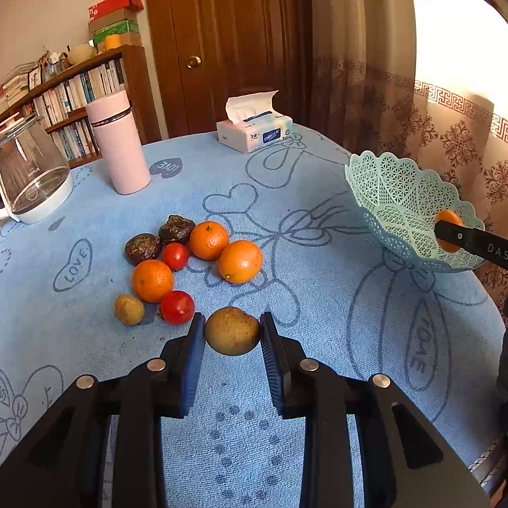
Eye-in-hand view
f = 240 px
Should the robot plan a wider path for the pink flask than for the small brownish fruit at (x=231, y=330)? yes
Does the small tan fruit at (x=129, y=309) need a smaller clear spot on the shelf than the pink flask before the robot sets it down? yes
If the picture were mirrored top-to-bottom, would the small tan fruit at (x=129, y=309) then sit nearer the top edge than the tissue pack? yes
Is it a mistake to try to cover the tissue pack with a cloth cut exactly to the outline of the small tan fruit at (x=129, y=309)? yes
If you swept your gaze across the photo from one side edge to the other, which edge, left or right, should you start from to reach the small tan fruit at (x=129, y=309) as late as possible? right
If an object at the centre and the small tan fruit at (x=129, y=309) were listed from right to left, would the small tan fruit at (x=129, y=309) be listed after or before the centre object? after
